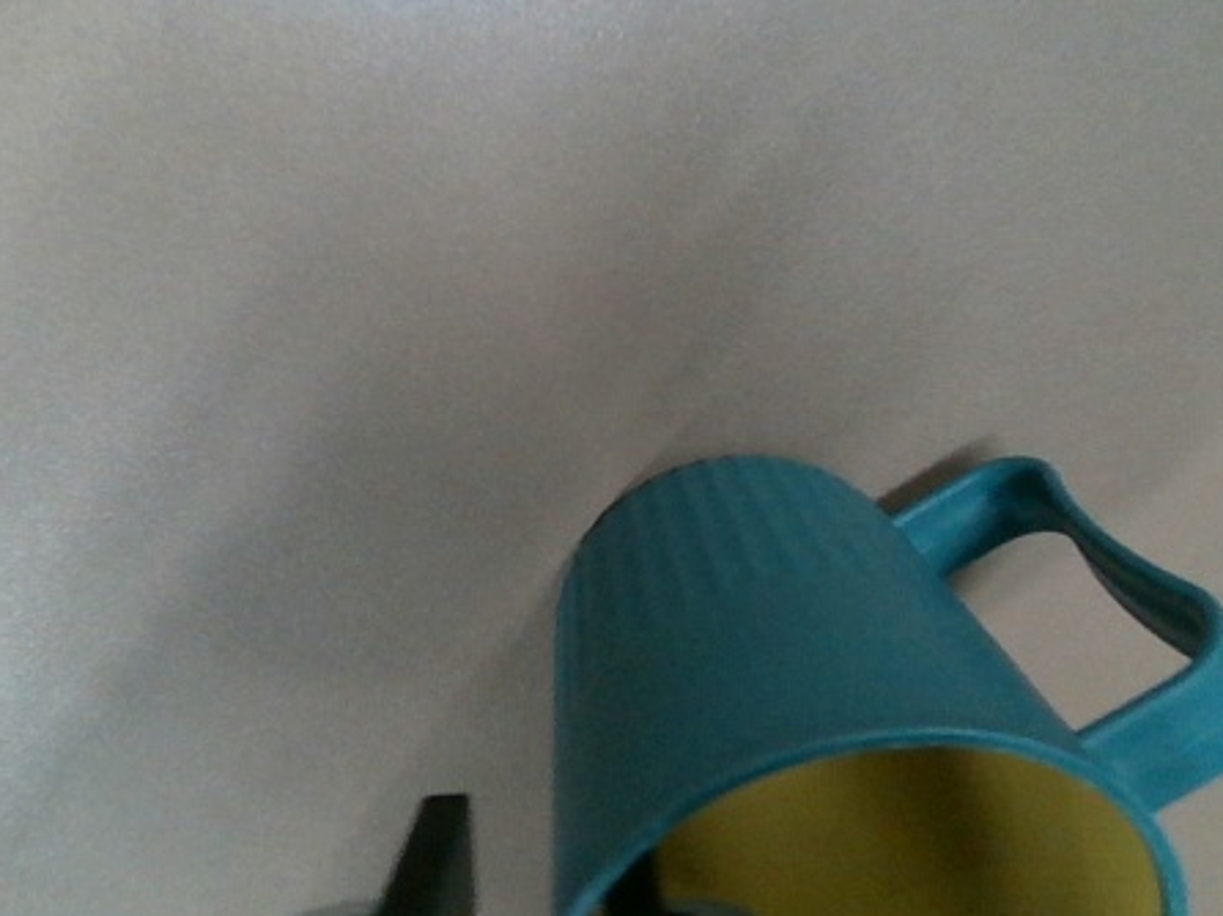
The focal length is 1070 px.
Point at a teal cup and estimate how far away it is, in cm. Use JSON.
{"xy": [788, 717], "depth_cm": 13.1}
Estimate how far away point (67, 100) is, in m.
0.178
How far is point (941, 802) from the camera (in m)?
0.198
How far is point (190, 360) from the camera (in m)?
0.197
